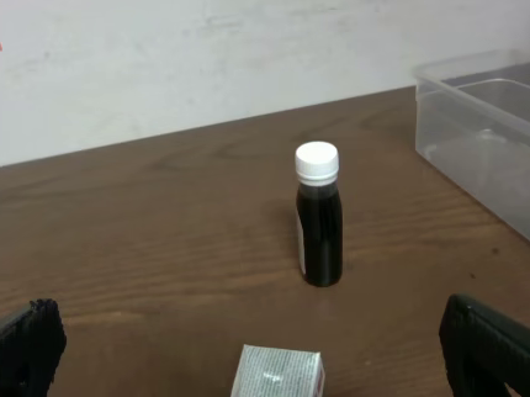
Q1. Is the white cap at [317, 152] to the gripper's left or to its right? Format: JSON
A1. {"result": "right"}

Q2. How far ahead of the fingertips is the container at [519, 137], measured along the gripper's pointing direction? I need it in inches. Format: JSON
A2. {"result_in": 8.7}

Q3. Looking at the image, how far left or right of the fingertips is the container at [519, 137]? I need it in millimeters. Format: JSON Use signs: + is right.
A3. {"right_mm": 217}

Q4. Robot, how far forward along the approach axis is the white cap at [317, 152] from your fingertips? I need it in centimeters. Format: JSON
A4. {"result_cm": 18.8}

